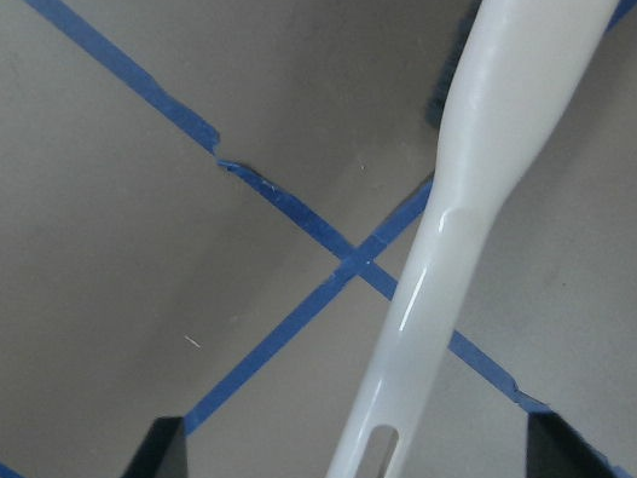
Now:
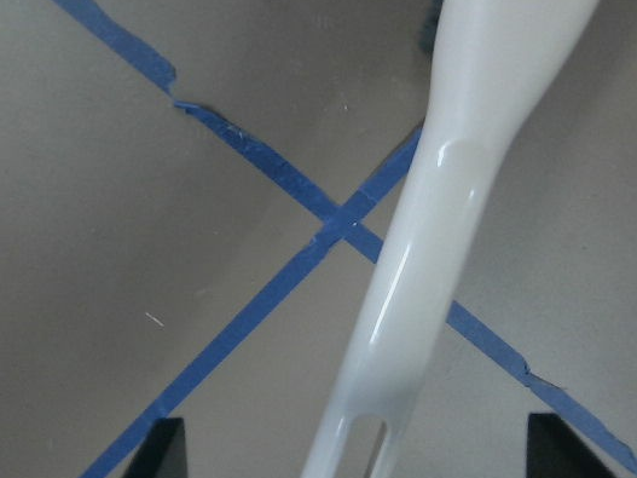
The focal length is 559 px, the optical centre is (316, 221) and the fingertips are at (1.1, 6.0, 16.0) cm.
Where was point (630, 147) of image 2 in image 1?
[602, 200]
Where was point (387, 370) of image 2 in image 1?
[399, 390]
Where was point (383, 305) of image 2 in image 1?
[397, 336]
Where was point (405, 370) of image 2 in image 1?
[414, 388]
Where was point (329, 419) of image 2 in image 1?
[351, 430]
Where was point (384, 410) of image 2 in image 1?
[397, 421]
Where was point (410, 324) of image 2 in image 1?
[418, 353]
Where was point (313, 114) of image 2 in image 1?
[335, 171]
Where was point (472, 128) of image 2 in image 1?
[469, 198]
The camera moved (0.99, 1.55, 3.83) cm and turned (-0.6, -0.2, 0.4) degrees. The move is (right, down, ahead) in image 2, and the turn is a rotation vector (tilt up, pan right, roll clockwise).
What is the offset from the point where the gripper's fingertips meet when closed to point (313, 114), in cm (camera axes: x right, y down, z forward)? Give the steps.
Match in image 1: (335, 171)
Lens distortion: small
Without the rotation = (335, 171) rotated by (0.6, 0.2, -0.4) degrees = (337, 165)
Shift in y = 165 − 114 = 51 px
Pixels from centre = 165 − 221 = -56 px
Depth = (focal length × move down − pixels from centre × move ahead) / shift = (559 × 1.55 − (-56) × 3.83) / 51 = (866.45 − (-214.48)) / 51 = 1080.93 / 51 = 21.2 cm
Right of the camera = (x − centre x) × depth / focal length = (313 − 316) × 21.2 / 559 = -0.1 cm
Down from the camera = (y − centre y) × depth / focal length = (114 − 221) × 21.2 / 559 = -4.1 cm
Offset = (right, down, depth) − fingertips = (-0.1, -4.1, 21.2) − (1.1, 6.0, 16.0) = (-1.2, -10.1, 5.2) cm
Would closing now pinch that exact spot? no
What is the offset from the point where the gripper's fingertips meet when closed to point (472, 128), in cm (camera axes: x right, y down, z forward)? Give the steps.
Match in image 1: (469, 198)
Lens distortion: small
Without the rotation = (469, 198) rotated by (0.6, 0.2, -0.4) degrees = (471, 191)
Shift in y = 191 − 128 = 63 px
Pixels from centre = 191 − 221 = -30 px
Depth = (focal length × move down − pixels from centre × move ahead) / shift = (559 × 1.55 − (-30) × 3.83) / 63 = (866.45 − (-114.9)) / 63 = 981.35 / 63 = 15.6 cm
Right of the camera = (x − centre x) × depth / focal length = (472 − 316) × 15.6 / 559 = 4.4 cm
Down from the camera = (y − centre y) × depth / focal length = (128 − 221) × 15.6 / 559 = -2.6 cm
Offset = (right, down, depth) − fingertips = (4.4, -2.6, 15.6) − (1.1, 6.0, 16.0) = (3.3, -8.6, -0.4) cm
Would closing now pinch that exact spot? no
